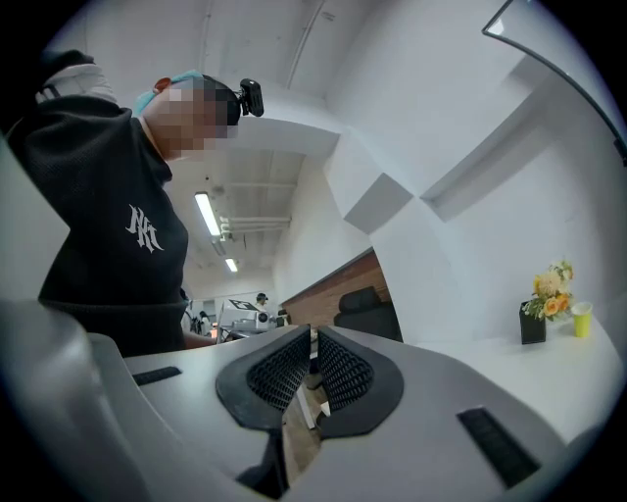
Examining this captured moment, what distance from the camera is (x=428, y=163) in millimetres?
541

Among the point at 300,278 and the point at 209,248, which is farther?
the point at 209,248

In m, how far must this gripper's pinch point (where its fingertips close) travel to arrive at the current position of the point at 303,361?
0.03

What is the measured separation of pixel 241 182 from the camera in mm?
2061

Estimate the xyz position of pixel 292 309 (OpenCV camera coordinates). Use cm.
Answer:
(-56.8, 143.8, 355.2)

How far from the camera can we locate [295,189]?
7.858 feet

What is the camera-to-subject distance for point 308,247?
2.09 m

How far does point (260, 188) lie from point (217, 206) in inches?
34.07

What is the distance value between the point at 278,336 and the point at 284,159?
2.30 meters

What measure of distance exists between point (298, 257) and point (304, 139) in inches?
72.70

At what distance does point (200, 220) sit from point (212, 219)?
76.2 centimetres

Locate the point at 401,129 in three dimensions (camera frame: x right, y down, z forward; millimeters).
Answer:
(491, -698, 624)

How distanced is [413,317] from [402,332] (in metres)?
0.14

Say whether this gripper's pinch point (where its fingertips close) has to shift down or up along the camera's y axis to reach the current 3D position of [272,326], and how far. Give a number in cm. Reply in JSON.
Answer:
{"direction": "down", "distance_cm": 8.3}

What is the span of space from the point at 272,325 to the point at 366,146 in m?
0.91

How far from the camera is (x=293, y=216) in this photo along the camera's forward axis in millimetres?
2598

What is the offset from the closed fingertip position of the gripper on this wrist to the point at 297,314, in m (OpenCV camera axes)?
(-0.400, 1.376, 3.131)

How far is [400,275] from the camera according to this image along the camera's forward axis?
0.75 metres

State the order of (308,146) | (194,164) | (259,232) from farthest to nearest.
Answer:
(259,232)
(194,164)
(308,146)

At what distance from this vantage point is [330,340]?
89 mm

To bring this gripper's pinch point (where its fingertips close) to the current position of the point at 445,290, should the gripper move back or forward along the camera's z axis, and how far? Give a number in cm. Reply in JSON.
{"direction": "forward", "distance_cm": 41.4}

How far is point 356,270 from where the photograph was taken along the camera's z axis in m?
1.40

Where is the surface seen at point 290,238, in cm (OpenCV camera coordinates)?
(-47.6, -26.3, 282.3)

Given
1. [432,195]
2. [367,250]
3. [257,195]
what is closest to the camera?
[432,195]

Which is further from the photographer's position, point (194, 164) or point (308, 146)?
point (194, 164)

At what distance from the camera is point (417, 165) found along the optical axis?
0.59 metres

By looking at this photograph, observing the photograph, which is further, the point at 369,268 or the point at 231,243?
the point at 231,243
